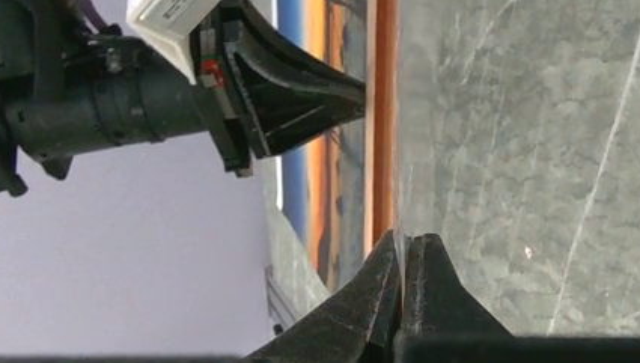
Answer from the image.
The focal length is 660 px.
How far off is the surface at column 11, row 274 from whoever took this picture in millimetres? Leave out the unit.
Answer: 859
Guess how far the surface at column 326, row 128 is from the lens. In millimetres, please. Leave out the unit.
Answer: 430
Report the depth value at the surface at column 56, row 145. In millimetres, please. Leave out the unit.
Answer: 402
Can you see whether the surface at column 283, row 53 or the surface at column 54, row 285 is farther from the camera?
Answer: surface at column 54, row 285
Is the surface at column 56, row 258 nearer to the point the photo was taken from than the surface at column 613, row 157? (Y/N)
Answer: N
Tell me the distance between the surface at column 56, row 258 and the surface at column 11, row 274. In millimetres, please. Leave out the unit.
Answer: 50
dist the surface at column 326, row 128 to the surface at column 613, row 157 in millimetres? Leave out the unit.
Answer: 224
